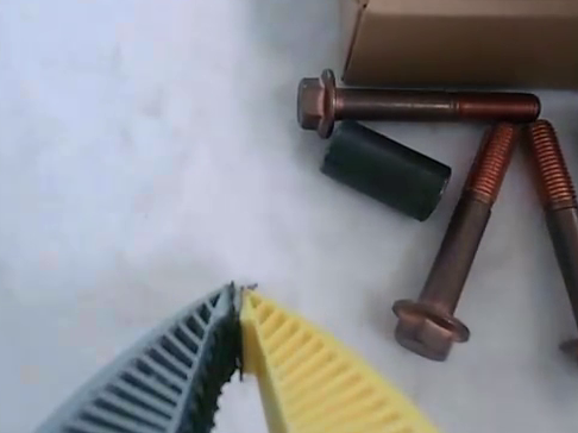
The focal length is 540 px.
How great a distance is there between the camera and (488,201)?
0.522ft

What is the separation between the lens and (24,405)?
0.485 ft

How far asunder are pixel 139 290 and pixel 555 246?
0.402 ft

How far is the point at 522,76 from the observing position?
172mm

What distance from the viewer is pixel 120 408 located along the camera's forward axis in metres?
0.089

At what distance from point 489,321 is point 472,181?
4.1 cm

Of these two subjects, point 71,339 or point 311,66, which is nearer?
point 71,339

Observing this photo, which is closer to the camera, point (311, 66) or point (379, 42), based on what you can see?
point (379, 42)

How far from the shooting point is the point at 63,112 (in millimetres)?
173

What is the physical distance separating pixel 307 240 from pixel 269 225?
0.013 metres

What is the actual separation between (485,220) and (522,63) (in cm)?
5.0

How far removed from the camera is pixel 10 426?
0.146 metres

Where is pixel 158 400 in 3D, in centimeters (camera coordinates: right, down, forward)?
(-2.2, 3.1, 9.2)

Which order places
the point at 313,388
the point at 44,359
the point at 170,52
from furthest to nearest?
the point at 170,52
the point at 44,359
the point at 313,388

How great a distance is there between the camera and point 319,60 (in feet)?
0.598

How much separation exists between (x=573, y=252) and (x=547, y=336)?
25mm

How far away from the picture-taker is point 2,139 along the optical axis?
0.170 metres

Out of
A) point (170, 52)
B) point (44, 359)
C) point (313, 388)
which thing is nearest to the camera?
point (313, 388)

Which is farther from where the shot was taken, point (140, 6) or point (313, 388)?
point (140, 6)

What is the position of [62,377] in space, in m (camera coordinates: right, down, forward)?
(-0.063, 0.045, 0.150)

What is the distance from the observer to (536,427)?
15.2cm

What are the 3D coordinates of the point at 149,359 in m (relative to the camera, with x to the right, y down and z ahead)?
(-0.026, 0.027, 0.101)

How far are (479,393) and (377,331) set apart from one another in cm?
3.2
